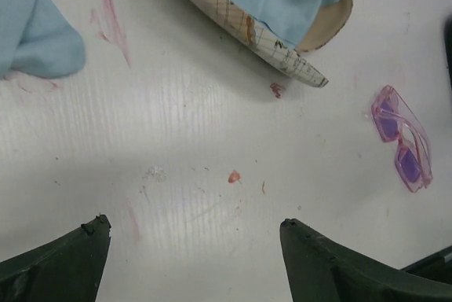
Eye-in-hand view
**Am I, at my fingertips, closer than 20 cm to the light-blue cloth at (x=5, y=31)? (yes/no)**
yes

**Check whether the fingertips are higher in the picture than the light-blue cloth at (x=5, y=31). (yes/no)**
no

